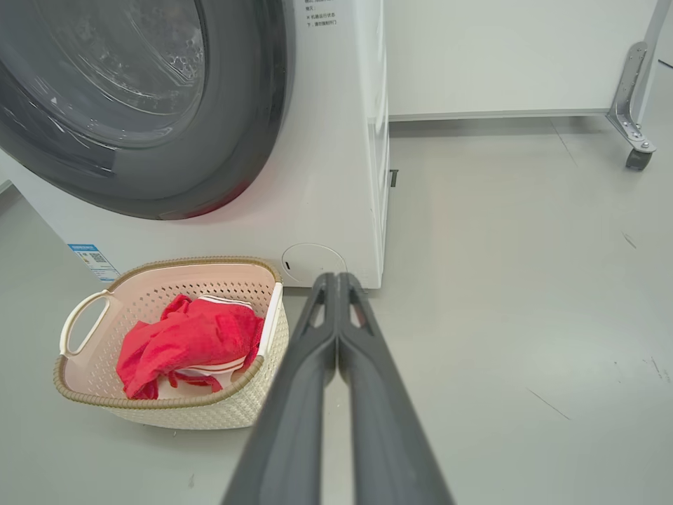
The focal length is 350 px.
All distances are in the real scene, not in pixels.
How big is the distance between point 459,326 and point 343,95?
1.256 feet

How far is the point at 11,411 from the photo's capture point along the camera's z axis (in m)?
0.519

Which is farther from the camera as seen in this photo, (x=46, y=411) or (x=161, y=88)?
(x=46, y=411)

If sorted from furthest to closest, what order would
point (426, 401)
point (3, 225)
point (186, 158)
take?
point (3, 225) → point (426, 401) → point (186, 158)

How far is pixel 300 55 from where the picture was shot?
0.333 m

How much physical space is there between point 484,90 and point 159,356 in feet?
2.986

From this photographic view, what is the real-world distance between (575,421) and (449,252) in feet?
1.062

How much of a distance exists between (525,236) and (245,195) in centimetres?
53.2

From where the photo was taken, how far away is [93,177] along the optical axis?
17.04 inches

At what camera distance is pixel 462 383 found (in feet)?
1.569

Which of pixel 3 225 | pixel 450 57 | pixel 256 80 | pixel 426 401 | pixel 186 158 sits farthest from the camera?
pixel 3 225

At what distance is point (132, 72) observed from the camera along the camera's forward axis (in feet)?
1.343

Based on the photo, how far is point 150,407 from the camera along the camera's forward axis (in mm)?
362

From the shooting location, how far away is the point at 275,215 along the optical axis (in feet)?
1.594

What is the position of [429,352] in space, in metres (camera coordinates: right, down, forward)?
(0.137, 0.148, 0.518)

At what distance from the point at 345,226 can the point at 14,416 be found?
23.98 inches

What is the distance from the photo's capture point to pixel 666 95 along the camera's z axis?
1.027m

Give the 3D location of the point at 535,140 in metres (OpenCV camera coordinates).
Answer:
(0.525, -0.296, 0.923)

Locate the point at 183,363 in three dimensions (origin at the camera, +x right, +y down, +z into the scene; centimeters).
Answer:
(-17.4, 12.6, 38.4)

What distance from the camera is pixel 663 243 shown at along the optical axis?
2.032 ft

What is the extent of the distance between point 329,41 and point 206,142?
168 millimetres

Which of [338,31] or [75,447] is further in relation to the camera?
[75,447]

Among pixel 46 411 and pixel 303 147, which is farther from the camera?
pixel 46 411
